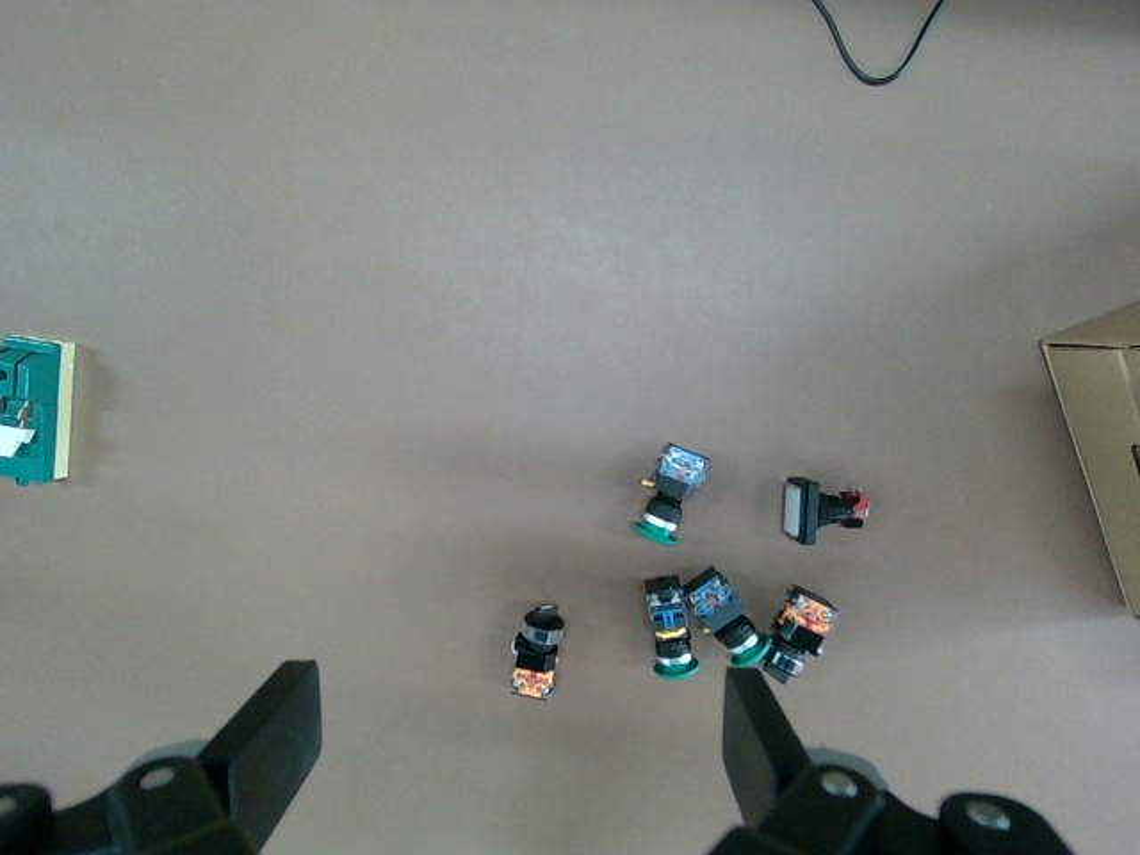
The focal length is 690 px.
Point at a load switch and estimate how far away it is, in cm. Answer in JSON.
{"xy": [36, 410], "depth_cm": 56.1}
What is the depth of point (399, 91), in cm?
55.0
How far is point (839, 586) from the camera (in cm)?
58.0
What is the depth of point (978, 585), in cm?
57.4
